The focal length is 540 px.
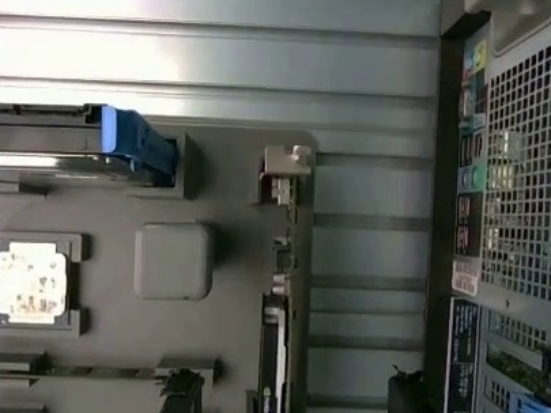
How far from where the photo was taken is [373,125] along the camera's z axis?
352 mm

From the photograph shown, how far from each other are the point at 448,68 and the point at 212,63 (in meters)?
0.148

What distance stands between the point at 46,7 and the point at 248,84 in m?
0.139

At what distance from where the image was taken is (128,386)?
339mm

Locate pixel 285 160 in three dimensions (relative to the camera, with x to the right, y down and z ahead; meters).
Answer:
(0.004, -0.019, 0.224)

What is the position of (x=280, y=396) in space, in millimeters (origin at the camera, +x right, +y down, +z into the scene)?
(3, 96, 268)

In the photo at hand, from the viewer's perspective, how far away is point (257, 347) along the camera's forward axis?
344 millimetres

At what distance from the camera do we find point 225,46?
1.146ft

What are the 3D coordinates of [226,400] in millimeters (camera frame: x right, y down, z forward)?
(-32, 126, 342)

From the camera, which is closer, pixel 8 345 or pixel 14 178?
pixel 14 178

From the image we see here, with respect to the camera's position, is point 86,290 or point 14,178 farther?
point 86,290

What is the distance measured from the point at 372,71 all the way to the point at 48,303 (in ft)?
0.825

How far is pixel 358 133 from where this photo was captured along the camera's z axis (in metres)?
0.352

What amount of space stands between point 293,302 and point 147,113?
16.3 cm

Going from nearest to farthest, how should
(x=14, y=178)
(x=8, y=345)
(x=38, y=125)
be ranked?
1. (x=38, y=125)
2. (x=14, y=178)
3. (x=8, y=345)

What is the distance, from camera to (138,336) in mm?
339

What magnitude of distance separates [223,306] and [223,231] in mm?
48

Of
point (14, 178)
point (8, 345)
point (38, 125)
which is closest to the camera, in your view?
point (38, 125)

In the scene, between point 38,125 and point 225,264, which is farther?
point 225,264

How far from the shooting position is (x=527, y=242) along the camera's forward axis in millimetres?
246

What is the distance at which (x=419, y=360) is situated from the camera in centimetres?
34.9

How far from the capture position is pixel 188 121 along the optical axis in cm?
34.9

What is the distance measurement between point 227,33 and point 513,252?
0.717 feet
